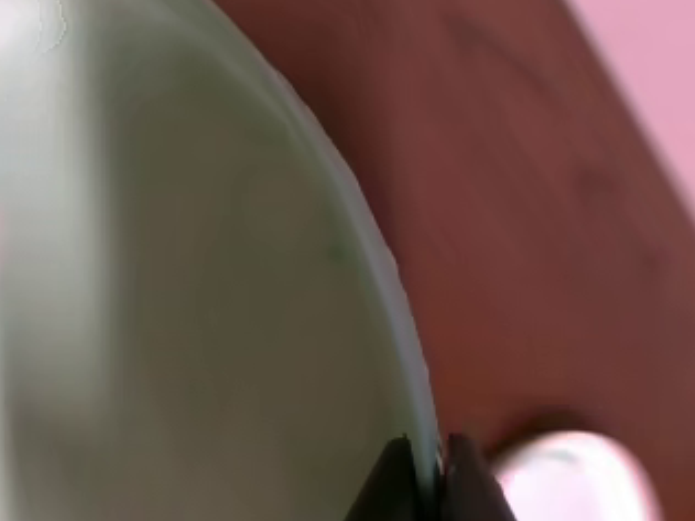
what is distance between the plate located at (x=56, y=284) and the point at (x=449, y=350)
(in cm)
Approx. 24.4 centimetres.
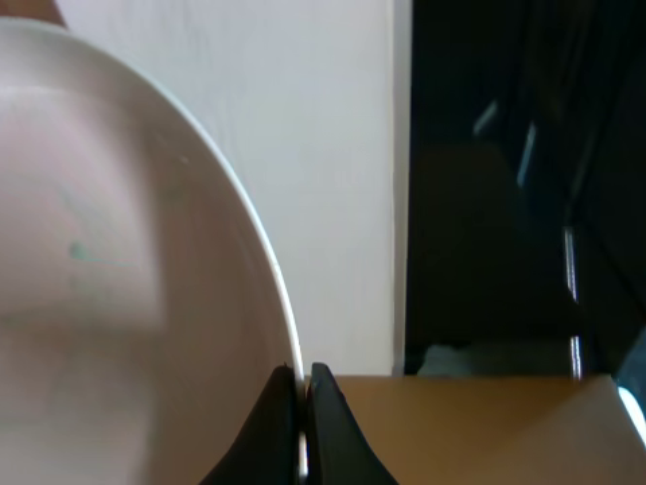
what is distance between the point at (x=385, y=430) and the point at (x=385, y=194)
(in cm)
Approx. 47.5 centimetres.
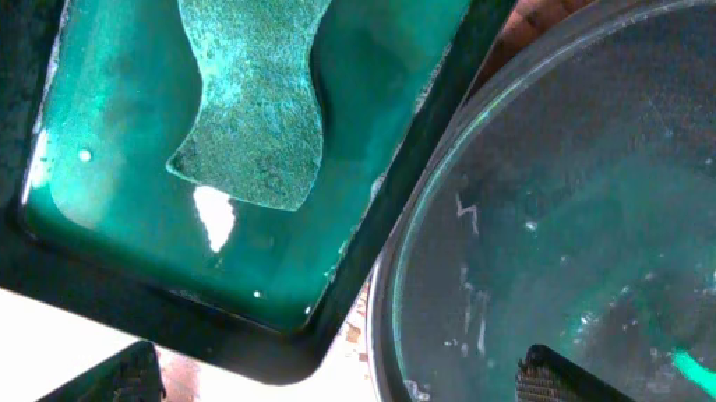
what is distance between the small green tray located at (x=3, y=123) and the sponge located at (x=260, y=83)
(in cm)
Approx. 11.9 centimetres.
